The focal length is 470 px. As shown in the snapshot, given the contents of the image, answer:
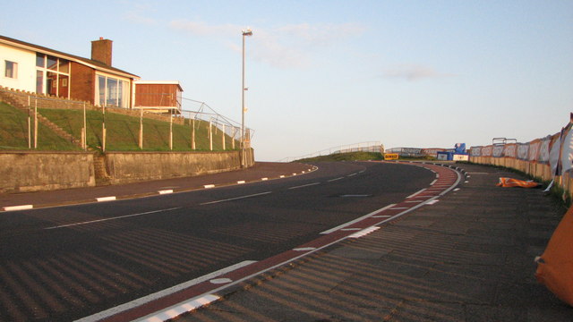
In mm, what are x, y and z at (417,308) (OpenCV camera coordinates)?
(1202, 1350, 4277)

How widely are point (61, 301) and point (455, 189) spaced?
1615 centimetres

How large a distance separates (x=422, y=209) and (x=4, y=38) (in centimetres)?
2872

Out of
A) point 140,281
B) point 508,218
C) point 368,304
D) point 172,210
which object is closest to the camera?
point 368,304

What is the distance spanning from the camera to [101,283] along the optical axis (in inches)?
212

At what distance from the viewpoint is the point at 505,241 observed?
741cm

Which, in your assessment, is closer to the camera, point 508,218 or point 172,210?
point 508,218

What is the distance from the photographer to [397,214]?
11.2 meters

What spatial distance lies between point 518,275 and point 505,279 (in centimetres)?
26

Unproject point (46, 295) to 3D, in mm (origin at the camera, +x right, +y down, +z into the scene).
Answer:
(-2539, 1423, 4930)

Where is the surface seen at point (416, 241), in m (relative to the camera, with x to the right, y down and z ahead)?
(2.08, 1.30, 7.47)

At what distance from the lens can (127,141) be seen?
2720cm

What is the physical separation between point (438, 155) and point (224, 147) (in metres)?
36.9

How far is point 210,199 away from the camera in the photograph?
15523 mm

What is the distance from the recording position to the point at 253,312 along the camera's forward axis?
4207 mm

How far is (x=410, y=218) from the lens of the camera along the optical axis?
399 inches

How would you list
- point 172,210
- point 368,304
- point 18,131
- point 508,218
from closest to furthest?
point 368,304, point 508,218, point 172,210, point 18,131

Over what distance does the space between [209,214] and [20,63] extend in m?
25.2

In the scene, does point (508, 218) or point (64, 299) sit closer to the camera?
point (64, 299)

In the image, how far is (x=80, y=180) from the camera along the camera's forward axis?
19734mm

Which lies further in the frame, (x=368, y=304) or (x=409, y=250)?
(x=409, y=250)

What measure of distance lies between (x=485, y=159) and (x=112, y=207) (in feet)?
111

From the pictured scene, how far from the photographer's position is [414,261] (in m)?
6.09
